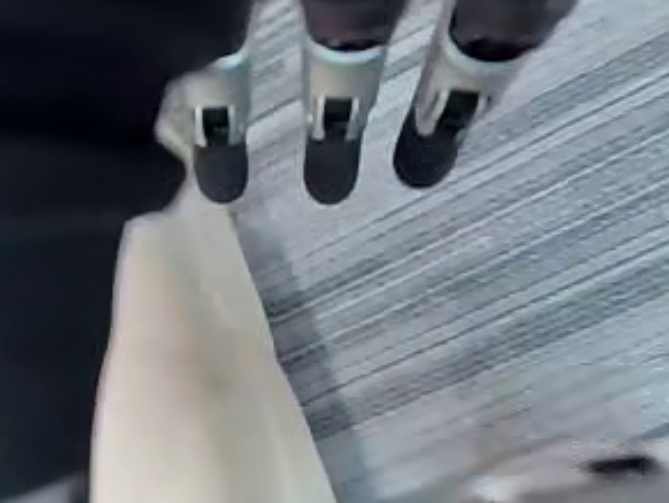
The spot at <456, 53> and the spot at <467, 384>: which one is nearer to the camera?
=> Looking at the spot at <456, 53> and the spot at <467, 384>, the camera sits closer to the spot at <456, 53>.
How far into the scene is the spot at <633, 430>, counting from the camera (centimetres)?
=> Relative to the camera, the spot at <633, 430> sits at a depth of 57.0cm.
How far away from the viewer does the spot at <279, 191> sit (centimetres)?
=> The distance between the camera and the spot at <279, 191> comes out to 75.0cm.
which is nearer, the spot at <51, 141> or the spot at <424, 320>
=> Checking the spot at <51, 141> against the spot at <424, 320>, the one with less depth is the spot at <51, 141>.
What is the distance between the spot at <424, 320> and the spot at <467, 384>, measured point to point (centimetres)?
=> Taking depth into account, the spot at <424, 320> and the spot at <467, 384> are 7.1cm apart.
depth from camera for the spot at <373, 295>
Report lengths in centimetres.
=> The distance from the camera to the spot at <373, 295> is 67.3cm.
